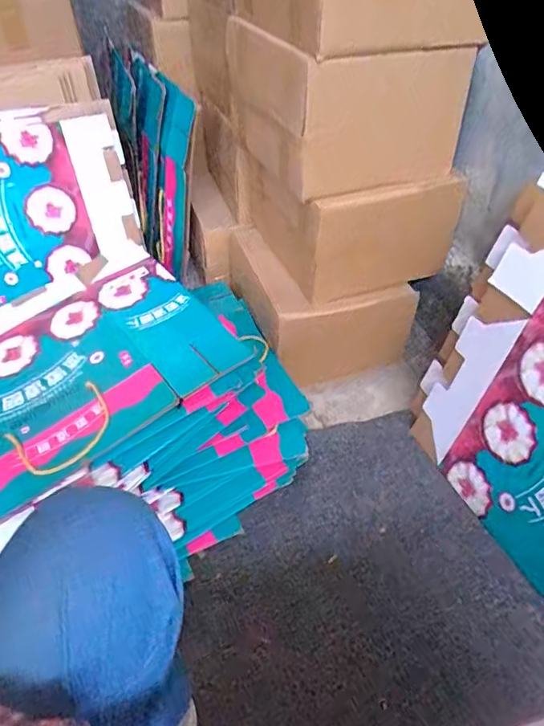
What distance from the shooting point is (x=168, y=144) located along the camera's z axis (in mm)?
1158

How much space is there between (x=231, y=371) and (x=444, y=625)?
48.1 centimetres

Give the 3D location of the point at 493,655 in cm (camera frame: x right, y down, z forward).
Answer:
(30.8, 40.5, 72.7)

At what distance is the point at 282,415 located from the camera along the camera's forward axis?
93.1 cm

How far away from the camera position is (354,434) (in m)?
1.031

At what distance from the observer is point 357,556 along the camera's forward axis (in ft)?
2.708

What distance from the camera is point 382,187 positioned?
3.007ft

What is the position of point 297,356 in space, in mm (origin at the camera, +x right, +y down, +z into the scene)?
(51, -12, 1063)

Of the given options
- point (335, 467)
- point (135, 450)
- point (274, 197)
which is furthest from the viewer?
point (274, 197)

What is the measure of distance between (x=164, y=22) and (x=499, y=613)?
1.293 m

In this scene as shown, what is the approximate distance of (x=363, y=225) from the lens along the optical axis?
951 mm

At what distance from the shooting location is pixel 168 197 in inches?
48.14

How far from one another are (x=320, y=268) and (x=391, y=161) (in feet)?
0.718

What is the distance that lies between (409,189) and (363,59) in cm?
25.8

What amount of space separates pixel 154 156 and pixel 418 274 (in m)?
0.666

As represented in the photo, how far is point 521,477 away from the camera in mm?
802

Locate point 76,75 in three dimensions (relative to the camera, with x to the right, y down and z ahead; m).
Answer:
(-0.372, -0.546, 0.998)

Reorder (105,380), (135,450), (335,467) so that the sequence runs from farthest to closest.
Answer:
(335,467), (105,380), (135,450)

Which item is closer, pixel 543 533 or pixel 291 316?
pixel 543 533

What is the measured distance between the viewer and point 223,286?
3.864 feet

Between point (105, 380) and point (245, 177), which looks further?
point (245, 177)

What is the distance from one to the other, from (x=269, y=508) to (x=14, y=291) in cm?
69.3
